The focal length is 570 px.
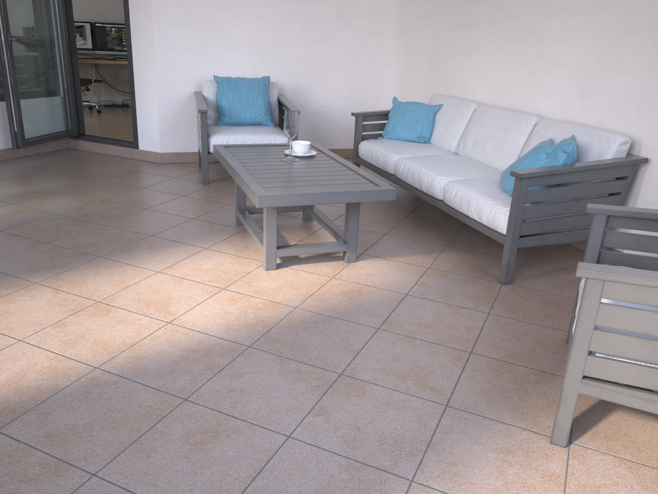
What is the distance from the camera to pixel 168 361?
7.04 feet

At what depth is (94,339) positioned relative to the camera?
227 cm

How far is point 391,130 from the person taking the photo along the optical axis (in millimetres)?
4551

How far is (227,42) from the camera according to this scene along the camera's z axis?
5.05 meters

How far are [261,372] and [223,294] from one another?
0.69 m

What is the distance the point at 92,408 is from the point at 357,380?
2.98ft

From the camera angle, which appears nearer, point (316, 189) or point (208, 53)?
point (316, 189)

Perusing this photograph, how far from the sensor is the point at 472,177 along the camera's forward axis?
3558 millimetres

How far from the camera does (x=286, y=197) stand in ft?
8.73

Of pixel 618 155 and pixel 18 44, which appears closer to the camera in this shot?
pixel 618 155

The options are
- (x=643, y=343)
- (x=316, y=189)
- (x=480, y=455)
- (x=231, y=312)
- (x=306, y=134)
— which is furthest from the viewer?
(x=306, y=134)

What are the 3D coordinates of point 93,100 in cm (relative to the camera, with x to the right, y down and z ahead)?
(-382, -238, 924)

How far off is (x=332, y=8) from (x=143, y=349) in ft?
13.4

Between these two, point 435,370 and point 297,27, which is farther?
point 297,27

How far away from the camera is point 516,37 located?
3.94m

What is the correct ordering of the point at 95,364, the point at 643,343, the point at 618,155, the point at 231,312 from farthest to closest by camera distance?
the point at 618,155, the point at 231,312, the point at 95,364, the point at 643,343

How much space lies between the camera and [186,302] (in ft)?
8.58

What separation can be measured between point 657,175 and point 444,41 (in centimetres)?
236

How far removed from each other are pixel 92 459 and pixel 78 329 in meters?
0.82

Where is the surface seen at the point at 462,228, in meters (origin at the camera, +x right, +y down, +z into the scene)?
(0.90, -0.13, 3.84)

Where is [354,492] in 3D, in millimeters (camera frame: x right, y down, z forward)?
(70, 678, 1577)

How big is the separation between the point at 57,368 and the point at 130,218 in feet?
5.84

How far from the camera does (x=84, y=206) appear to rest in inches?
154
